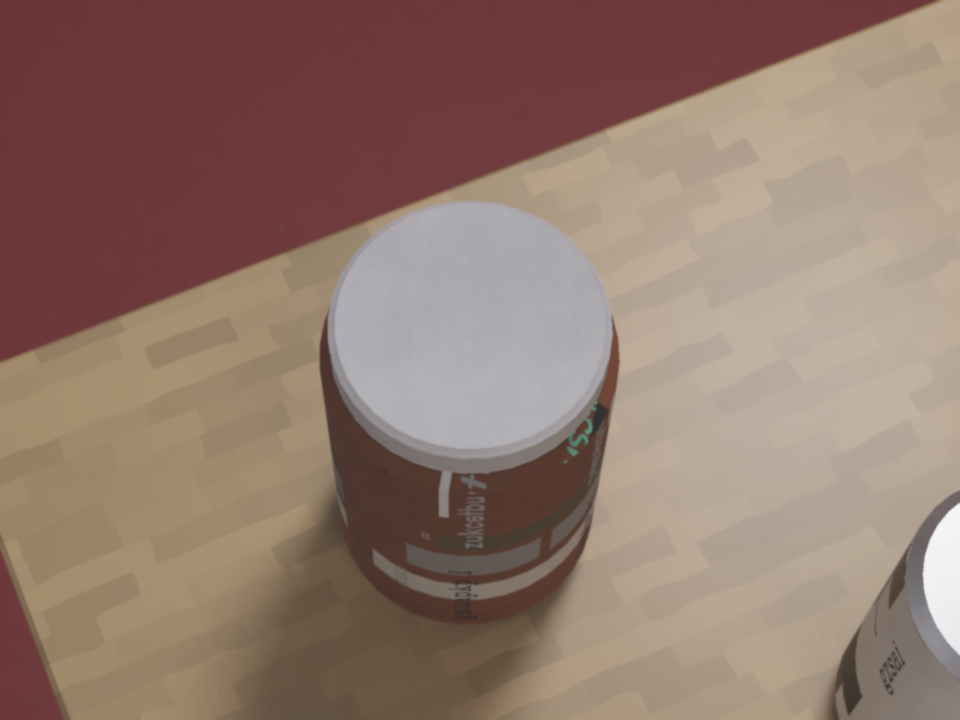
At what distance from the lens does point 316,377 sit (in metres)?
0.717

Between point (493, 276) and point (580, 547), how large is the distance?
0.442 feet

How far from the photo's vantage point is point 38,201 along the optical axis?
1.688 metres

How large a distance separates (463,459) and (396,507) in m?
0.047

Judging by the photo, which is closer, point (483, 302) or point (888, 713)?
point (483, 302)

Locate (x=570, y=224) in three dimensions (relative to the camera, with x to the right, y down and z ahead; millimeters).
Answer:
(33, -49, 744)

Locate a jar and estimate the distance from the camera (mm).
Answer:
(468,408), 555 mm

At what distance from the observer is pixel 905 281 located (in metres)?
0.736

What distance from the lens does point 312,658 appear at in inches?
26.61

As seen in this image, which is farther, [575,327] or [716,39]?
[716,39]

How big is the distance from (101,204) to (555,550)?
111.6 cm

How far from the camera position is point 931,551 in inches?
22.25

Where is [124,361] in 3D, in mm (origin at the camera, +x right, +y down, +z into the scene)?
(-124, 1, 719)

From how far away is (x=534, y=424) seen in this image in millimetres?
553

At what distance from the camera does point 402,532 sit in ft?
1.995

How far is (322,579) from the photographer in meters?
0.687

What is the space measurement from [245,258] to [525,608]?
1.028 m

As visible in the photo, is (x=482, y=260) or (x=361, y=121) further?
(x=361, y=121)
